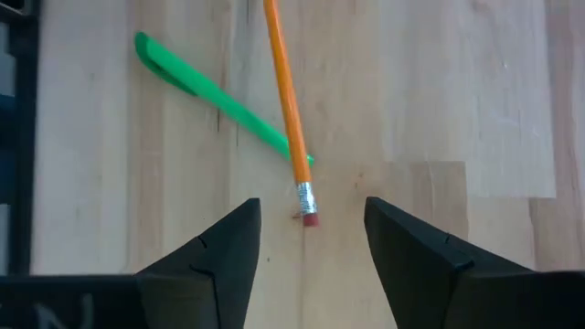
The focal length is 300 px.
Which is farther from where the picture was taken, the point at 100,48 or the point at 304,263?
the point at 100,48

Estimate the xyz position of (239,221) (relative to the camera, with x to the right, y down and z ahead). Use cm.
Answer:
(-1.4, 1.6, 8.3)

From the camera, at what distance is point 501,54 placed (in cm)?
16.1

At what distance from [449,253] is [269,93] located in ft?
0.459

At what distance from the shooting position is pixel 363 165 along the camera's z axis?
0.560 ft

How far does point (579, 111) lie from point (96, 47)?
0.294m

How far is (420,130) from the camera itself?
16.6 centimetres

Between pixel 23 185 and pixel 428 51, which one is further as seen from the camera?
pixel 23 185

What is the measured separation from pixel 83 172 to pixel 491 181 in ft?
0.827

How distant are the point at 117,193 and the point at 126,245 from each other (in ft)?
0.114

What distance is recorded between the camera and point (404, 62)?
169 millimetres

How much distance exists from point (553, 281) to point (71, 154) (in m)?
0.248

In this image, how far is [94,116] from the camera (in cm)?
20.1

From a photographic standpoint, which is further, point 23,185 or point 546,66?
point 23,185

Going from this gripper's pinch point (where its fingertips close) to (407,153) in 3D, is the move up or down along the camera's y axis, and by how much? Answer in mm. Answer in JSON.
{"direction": "up", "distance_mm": 24}

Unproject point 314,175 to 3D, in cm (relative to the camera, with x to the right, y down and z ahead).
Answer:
(1.4, 0.7, 17.5)

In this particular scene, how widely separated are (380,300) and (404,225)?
0.105 meters

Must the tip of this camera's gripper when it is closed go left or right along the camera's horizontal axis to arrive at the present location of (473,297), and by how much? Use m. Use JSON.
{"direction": "right", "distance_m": 0.024}

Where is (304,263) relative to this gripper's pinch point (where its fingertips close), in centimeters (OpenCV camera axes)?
(-0.3, 3.9, 6.4)

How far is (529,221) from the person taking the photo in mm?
155

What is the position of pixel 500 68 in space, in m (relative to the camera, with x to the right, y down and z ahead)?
(0.115, -0.053, 0.161)

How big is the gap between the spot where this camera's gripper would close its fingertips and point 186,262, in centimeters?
5.8

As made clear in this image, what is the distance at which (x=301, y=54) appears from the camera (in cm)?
17.9

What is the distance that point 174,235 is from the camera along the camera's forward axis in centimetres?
18.7

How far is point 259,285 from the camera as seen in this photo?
0.581 feet
